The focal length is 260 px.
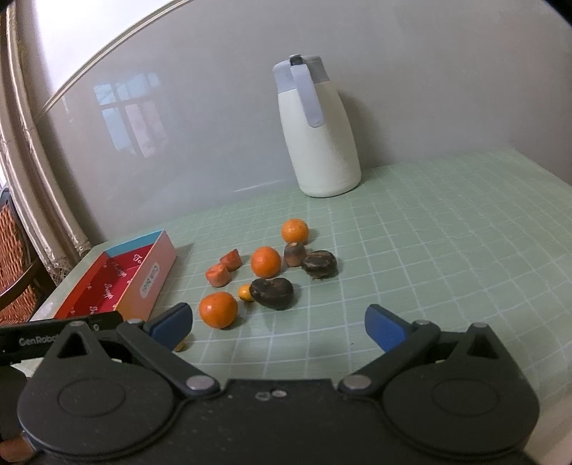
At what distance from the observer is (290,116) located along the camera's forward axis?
1.381 ft

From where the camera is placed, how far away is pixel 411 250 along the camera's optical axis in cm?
28.8

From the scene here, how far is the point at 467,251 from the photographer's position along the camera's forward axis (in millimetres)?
248

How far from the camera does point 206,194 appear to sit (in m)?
0.644

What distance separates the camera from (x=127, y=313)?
0.292m

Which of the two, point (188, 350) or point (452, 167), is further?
point (452, 167)

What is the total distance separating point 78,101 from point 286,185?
68.2 cm

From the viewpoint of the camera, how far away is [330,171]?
0.451 metres

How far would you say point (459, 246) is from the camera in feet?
0.850

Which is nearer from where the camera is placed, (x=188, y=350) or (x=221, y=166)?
(x=188, y=350)

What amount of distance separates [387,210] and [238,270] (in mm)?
239

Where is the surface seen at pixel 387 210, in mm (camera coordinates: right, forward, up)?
(163, 380, 51)

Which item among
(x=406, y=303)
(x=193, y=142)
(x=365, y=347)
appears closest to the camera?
(x=365, y=347)

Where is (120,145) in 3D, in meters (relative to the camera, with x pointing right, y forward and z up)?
(-0.437, 0.596, 0.270)

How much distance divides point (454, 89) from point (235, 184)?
1.872 ft

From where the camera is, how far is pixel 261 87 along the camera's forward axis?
0.495m

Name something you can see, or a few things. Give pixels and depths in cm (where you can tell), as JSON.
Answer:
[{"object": "grey wall", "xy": [393, 107], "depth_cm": 47.6}, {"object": "wicker chair", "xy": [14, 258]}]

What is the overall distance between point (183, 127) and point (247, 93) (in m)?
0.176
